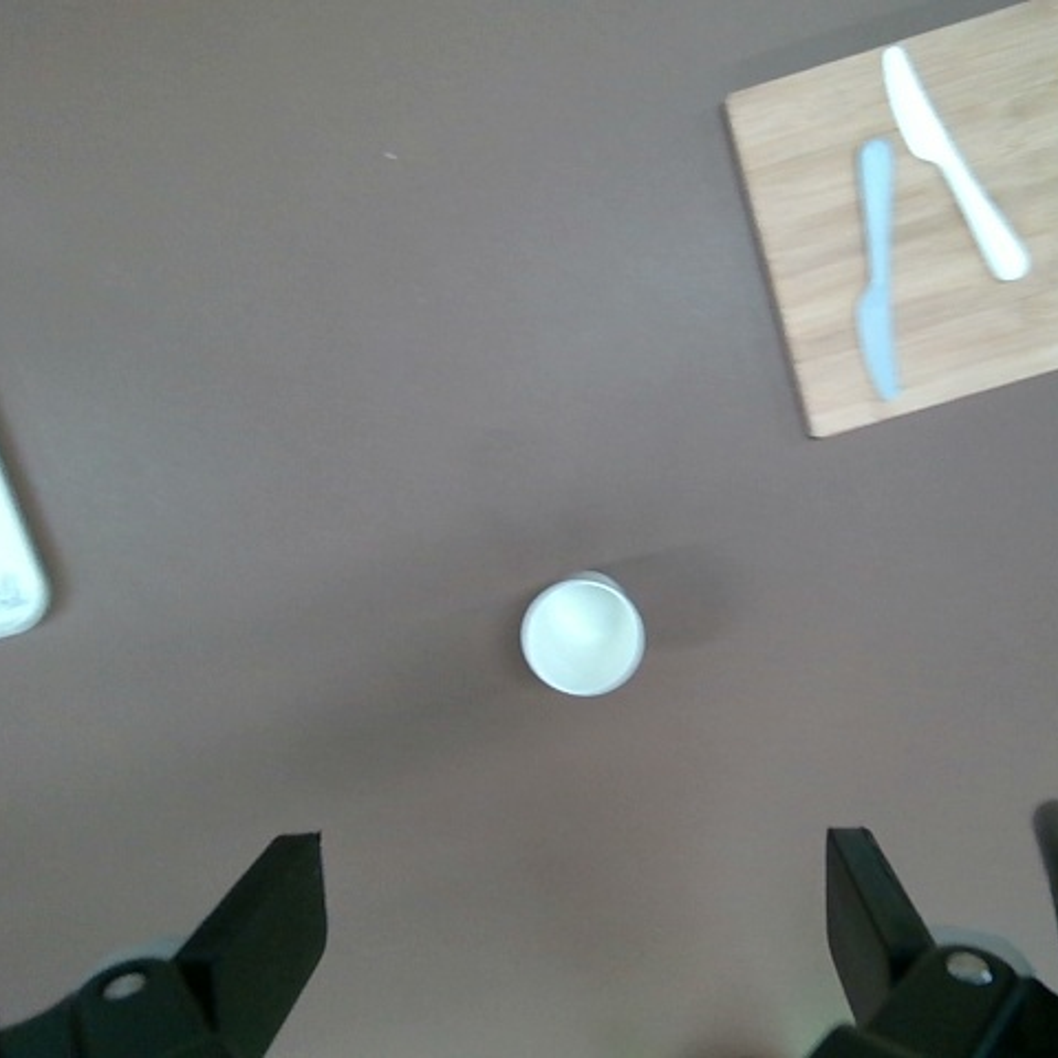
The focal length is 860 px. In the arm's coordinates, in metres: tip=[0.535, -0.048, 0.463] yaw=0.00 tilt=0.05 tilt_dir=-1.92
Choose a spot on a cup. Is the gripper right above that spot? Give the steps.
Cup: pixel (585, 633)
Going straight down, the gripper lands at: (619, 513)
Gap right in the image: about -0.023 m
Gap up in the image: about -0.072 m
Image right, in the arm's axes = (cos(yaw), sin(yaw)) = (cos(0.00), sin(0.00)) = (1.000, 0.000)
Image up, in the arm's axes = (-sin(yaw), cos(yaw)) = (0.000, 1.000)
Move = gap right * image right + gap up * image up = -0.023 * (1.000, 0.000) + (-0.072) * (0.000, 1.000) = (-0.023, -0.072) m
New position = tip + move = (0.535, -0.048) + (-0.023, -0.072) = (0.512, -0.120) m
Distance to move = sqrt((-0.023)^2 + (-0.072)^2) = 0.076 m
Lined up (within 0.02 m)? 0.076 >= 0.02, so no
